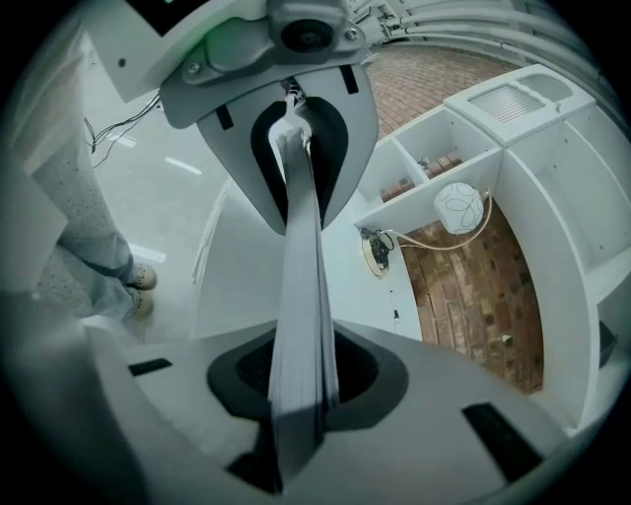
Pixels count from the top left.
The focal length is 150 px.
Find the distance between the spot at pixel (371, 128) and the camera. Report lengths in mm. approximately 66 mm
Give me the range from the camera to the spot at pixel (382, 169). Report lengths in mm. approximately 548 mm
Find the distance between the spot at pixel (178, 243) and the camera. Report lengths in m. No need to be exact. approximately 0.74 m
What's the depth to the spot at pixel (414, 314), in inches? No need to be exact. approximately 17 in
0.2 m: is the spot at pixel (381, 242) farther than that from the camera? yep
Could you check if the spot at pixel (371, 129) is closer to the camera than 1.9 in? nope
